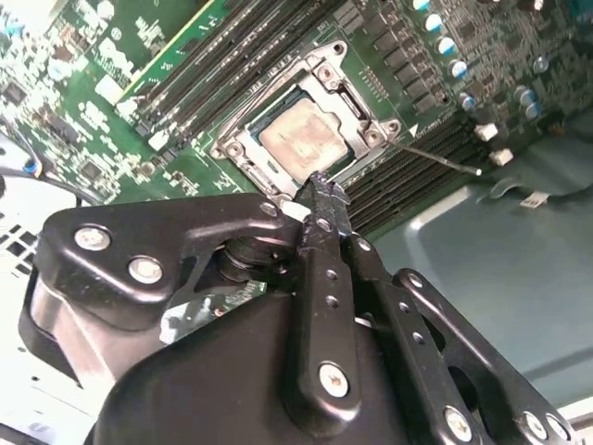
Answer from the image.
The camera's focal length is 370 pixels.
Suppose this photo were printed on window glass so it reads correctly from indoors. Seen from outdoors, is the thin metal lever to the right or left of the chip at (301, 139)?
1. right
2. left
2

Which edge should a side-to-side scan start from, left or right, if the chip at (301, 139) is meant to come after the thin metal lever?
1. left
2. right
2

